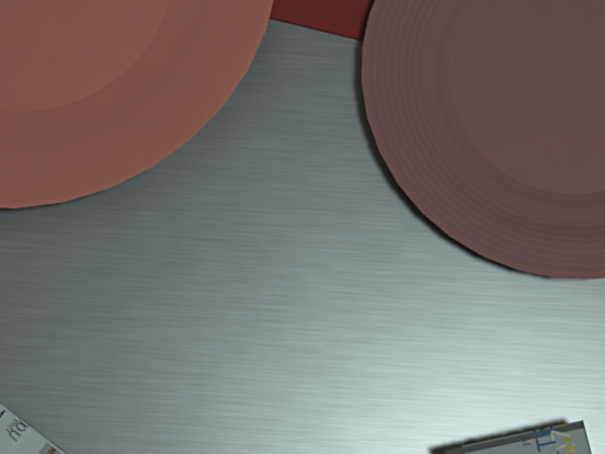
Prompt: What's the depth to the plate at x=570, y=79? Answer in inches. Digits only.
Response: 24.4

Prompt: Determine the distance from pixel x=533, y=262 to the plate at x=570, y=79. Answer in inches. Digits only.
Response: 3.9

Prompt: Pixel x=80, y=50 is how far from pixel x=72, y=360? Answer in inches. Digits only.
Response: 6.1

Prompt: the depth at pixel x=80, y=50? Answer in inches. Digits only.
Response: 24.6

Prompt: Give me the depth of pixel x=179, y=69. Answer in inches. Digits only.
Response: 24.2

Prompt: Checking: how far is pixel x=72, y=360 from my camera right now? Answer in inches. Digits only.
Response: 23.5

